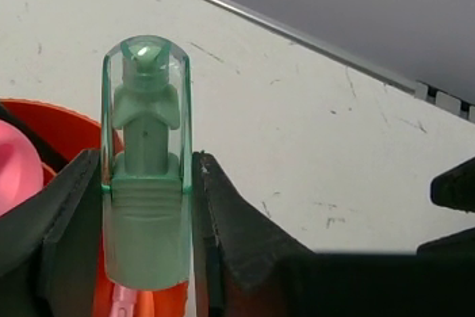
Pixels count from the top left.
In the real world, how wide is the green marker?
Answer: 2 centimeters
